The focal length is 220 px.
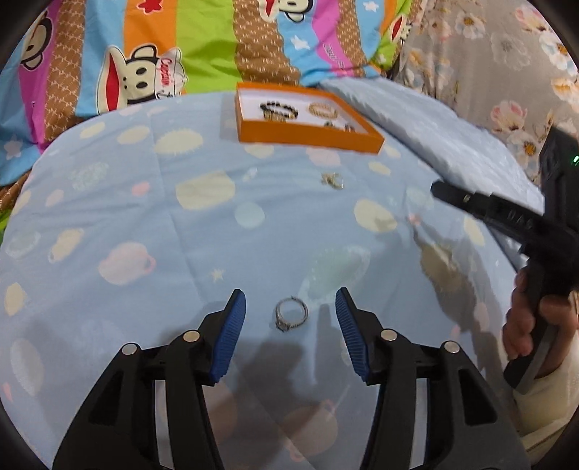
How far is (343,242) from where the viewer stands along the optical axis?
0.181 meters

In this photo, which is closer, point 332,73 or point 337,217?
point 337,217

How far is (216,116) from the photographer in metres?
0.286

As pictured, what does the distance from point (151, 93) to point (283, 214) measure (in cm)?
41.5

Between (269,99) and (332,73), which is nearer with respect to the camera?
(269,99)

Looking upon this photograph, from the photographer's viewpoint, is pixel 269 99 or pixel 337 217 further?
pixel 269 99

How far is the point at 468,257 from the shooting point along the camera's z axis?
20.9 centimetres

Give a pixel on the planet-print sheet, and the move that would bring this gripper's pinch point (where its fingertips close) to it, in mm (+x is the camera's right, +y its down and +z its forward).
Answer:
[203,224], offset (-67, -43, 34)

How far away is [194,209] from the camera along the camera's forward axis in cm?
17.2

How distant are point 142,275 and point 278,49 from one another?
0.614 metres

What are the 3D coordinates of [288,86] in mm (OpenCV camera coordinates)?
(-1, -295, 374)

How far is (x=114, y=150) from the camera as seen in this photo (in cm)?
20.1

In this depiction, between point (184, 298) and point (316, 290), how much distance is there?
8.8 centimetres

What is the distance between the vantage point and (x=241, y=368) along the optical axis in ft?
0.356

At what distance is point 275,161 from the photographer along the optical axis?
0.769 feet

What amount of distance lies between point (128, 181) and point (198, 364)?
0.647 feet

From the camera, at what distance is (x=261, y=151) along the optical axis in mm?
242

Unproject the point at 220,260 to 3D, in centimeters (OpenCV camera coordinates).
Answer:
(-4.8, 1.8, 14.9)
